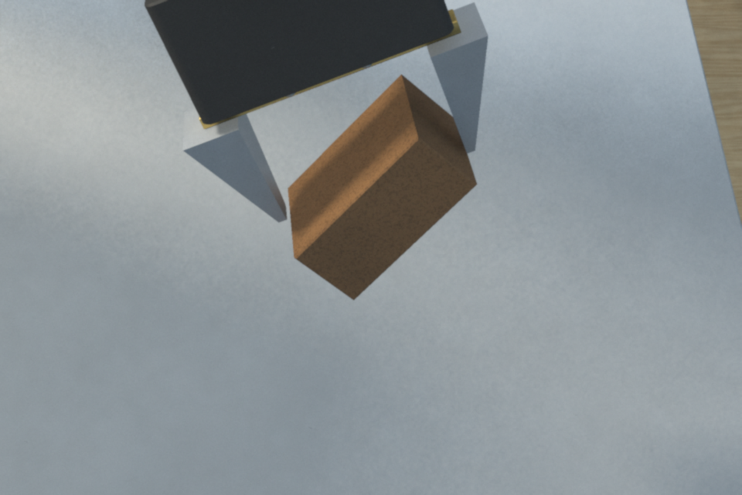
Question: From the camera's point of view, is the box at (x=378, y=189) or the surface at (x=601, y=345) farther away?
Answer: The surface at (x=601, y=345).

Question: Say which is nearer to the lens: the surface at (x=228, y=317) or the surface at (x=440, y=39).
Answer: The surface at (x=440, y=39).

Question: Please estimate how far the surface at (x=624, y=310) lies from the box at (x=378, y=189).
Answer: 281 millimetres.

